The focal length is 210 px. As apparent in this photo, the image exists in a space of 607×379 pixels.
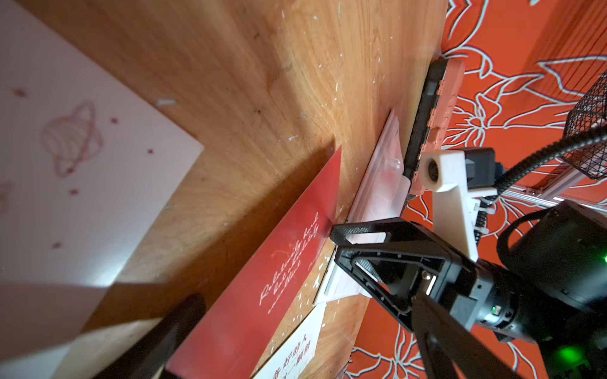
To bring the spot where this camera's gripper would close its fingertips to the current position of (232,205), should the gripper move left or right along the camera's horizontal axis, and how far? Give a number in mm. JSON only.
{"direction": "left", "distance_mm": 32}

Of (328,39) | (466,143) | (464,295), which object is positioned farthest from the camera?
(466,143)

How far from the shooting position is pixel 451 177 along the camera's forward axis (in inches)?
6.74

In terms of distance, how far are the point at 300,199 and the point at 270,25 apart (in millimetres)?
84

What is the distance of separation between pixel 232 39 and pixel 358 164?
0.159 meters

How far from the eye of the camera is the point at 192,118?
0.221 feet

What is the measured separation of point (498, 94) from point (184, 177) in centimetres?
71.2

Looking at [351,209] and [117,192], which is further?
[351,209]

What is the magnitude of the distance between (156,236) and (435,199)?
21.7 centimetres

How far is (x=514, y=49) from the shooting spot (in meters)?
0.433

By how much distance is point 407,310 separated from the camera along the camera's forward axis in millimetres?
167

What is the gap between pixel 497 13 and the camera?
399 mm

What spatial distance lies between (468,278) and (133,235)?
0.202 meters

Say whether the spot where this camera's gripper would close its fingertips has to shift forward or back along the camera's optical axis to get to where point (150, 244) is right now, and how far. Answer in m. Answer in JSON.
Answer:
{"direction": "back", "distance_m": 0.027}

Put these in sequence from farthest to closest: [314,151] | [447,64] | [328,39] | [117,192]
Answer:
[447,64], [314,151], [328,39], [117,192]

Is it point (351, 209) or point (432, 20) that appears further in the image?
point (432, 20)

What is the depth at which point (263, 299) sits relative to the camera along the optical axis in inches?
4.96

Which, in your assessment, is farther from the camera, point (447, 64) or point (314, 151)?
point (447, 64)

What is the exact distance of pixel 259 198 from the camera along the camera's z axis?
104mm

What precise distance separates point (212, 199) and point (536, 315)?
25.9 cm

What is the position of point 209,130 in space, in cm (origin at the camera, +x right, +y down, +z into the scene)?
(-3.3, -1.7, 7.3)

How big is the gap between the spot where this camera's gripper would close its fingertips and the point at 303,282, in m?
0.079

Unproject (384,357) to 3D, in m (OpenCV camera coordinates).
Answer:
(0.253, 0.528, 0.688)

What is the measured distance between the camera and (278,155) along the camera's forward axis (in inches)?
4.20

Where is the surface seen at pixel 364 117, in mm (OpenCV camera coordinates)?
(52, -54, 188)

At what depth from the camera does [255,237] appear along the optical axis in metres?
0.111

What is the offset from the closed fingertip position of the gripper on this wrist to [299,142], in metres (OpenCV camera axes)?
(-0.004, -0.072, 0.023)
